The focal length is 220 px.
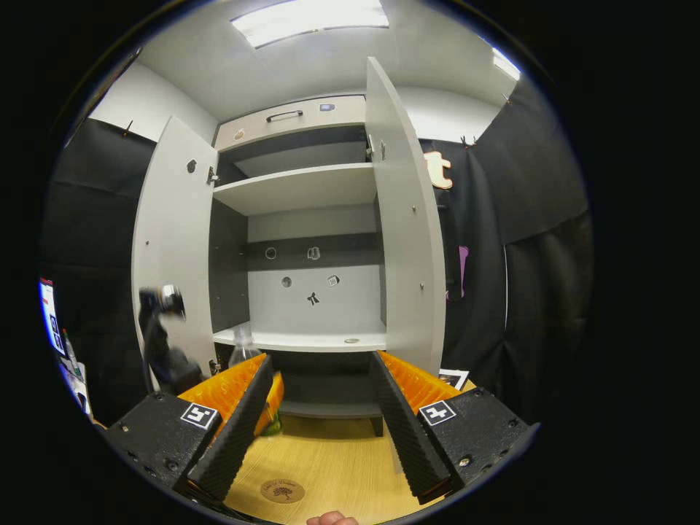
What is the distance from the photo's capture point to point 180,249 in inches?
14.83

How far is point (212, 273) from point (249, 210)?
0.299 meters

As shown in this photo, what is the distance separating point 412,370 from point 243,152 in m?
0.734

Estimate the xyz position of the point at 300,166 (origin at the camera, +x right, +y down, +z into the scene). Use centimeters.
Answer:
(-15.9, -39.3, 70.3)

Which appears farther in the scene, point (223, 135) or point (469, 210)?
point (469, 210)

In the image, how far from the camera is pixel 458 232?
2.919 ft

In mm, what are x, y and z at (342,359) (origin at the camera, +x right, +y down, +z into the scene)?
(-16, 381, 701)

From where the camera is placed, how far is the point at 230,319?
1.915 ft

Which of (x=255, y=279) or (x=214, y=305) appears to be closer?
(x=214, y=305)

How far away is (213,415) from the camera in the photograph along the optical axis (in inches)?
2.07

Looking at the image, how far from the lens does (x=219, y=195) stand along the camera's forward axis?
52.5cm

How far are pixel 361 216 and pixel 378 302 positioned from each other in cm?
34.2

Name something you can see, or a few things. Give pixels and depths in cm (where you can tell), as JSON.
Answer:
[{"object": "coaster", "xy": [281, 491]}, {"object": "wooden table", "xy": [322, 456]}, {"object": "cabinet", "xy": [299, 219], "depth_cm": 78.0}]

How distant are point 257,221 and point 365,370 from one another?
0.750 meters

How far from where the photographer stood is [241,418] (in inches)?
2.54

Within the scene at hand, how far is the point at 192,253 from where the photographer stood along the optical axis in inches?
16.59

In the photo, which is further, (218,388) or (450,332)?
(450,332)

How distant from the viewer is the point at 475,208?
89.2 cm
